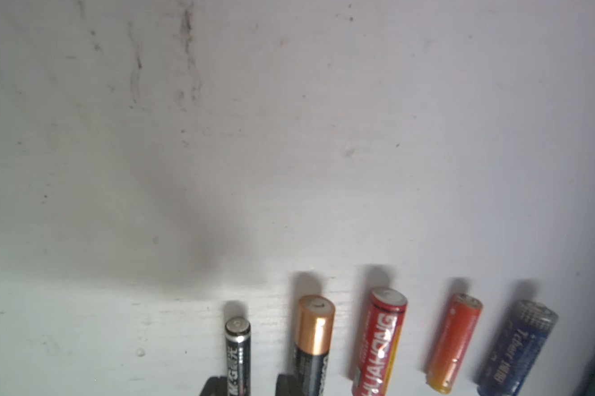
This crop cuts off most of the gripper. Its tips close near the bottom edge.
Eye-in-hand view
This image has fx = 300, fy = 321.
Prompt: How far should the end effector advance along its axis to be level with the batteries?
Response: That'd be 21 millimeters.

